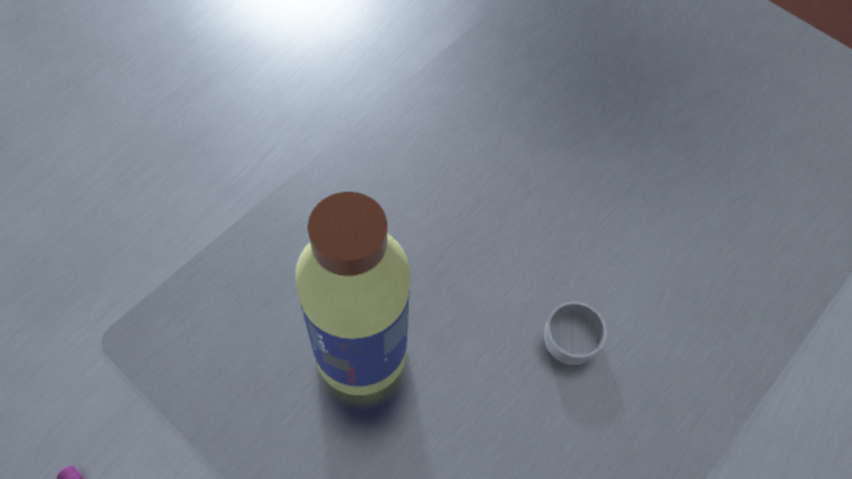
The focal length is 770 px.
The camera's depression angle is 62 deg.
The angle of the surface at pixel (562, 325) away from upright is 89 deg.
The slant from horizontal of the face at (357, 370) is 90 deg.
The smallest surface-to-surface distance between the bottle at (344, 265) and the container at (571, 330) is 0.073 m.
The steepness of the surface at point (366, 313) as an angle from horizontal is 67 deg.
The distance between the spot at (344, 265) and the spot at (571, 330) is 0.173 m.
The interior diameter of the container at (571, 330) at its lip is 0.029 m.
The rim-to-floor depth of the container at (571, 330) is 0.012 m.
